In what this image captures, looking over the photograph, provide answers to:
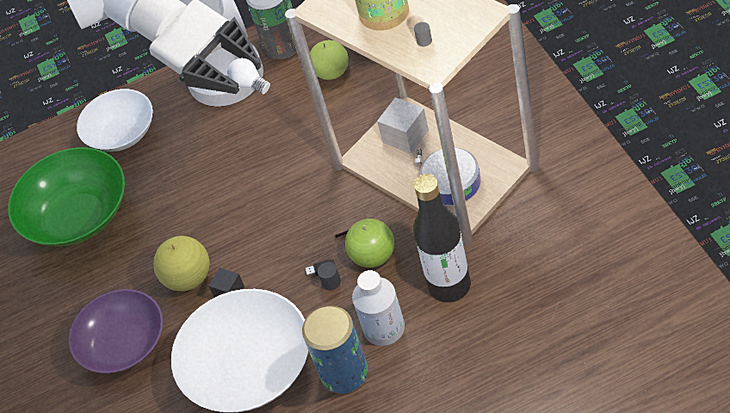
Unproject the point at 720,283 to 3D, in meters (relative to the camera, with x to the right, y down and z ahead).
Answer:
(0.472, 0.102, 1.780)

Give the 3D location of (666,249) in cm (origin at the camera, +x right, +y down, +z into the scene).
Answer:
(41.1, 5.9, 182.6)

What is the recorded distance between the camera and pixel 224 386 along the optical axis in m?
1.817

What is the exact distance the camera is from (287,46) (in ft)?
7.055

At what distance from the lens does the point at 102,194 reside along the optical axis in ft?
6.765

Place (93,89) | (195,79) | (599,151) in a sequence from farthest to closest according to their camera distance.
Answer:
(93,89) > (599,151) > (195,79)

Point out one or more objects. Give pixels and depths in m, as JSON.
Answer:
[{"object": "bulb", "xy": [247, 75], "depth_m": 1.643}, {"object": "block", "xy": [403, 125], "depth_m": 1.963}]

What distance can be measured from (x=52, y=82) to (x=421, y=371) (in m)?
1.719

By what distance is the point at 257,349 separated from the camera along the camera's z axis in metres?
1.843

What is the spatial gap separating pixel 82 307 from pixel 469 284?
566 millimetres

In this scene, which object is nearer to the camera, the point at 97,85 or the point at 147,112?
the point at 147,112

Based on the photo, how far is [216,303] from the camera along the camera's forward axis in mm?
1860

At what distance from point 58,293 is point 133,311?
13.3 centimetres

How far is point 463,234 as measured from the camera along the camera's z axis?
1.870m

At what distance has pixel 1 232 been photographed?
205.9 cm

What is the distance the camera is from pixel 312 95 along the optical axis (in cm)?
188.1

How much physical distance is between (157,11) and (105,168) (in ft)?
1.518
